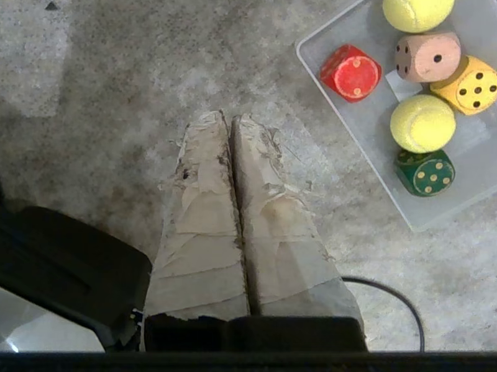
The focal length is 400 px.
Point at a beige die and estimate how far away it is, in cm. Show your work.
Pixel: (427, 56)
Opposite edges: (426, 34), (430, 82)
Size in pixels = √((430 - 426)² + (82 - 34)²) = 48 px
Real size ≈ 5.0 cm
Distance from the camera = focal length · real size / size in pixels = 400 · 5.0 / 48 = 41.7 cm
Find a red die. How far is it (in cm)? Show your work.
Pixel: (350, 73)
Opposite edges: (328, 57), (373, 90)
Size in pixels = √((373 - 328)² + (90 - 57)²) = 56 px
Real size ≈ 5.9 cm
Distance from the camera = focal length · real size / size in pixels = 400 · 5.9 / 56 = 42.1 cm
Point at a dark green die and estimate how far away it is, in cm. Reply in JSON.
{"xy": [425, 173], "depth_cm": 45.9}
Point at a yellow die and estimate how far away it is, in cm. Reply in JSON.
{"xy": [473, 84], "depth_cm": 42.0}
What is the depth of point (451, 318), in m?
0.592
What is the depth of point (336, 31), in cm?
45.1
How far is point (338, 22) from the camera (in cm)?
44.7
